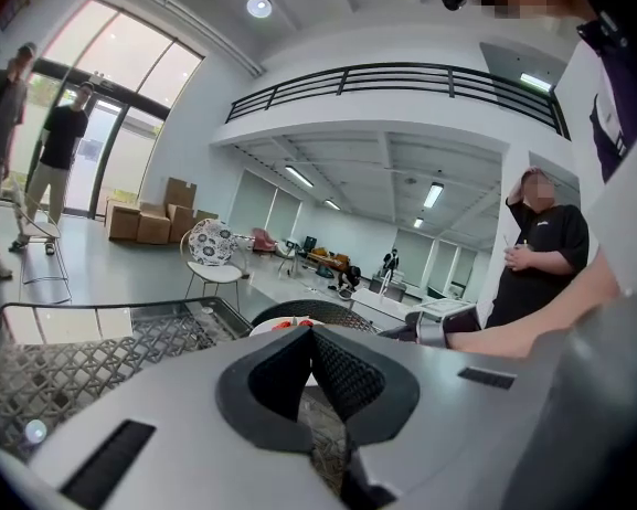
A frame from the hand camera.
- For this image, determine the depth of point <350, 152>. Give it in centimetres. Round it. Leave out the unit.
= 233
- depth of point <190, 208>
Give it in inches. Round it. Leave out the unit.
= 101
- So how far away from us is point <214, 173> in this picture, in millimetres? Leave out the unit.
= 2814
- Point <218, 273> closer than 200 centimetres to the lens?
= yep
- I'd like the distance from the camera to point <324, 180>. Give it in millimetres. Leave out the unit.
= 3727
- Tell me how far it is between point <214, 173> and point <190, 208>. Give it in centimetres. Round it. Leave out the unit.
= 88
